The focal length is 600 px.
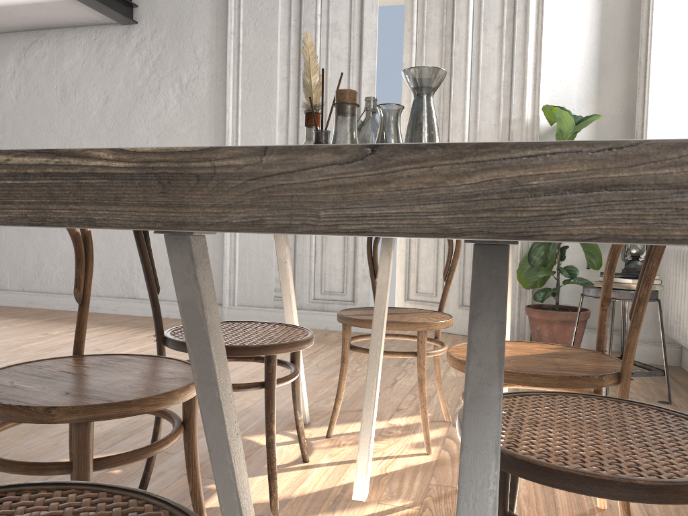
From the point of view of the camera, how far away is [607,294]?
161cm

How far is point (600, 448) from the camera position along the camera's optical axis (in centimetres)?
88

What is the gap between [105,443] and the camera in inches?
81.2

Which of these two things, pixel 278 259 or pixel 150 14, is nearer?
pixel 278 259

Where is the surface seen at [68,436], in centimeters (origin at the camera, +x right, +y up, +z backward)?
(-98, -62, -212)

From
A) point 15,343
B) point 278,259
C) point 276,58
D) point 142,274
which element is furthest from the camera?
point 142,274

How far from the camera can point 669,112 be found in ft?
11.8

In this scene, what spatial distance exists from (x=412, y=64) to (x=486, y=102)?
0.74m

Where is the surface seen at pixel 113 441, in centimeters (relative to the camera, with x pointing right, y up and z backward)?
(-80, -62, -208)

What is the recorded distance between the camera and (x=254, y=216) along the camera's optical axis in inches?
8.0

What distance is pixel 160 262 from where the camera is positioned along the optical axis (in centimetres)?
501

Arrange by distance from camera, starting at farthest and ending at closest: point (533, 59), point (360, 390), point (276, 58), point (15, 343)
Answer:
point (276, 58)
point (533, 59)
point (15, 343)
point (360, 390)

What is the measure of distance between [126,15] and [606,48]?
3.66 metres

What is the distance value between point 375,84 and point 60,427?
3.25m

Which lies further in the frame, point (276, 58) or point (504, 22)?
point (276, 58)

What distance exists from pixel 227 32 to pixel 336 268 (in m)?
2.05

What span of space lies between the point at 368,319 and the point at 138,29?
4.03 m

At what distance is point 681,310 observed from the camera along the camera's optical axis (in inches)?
119

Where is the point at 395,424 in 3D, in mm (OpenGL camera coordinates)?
(203, -638, -2358)

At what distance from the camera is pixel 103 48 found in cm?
508

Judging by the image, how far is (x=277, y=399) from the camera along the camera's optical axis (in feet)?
8.73

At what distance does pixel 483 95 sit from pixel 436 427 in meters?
2.86

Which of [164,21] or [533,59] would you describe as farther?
[164,21]
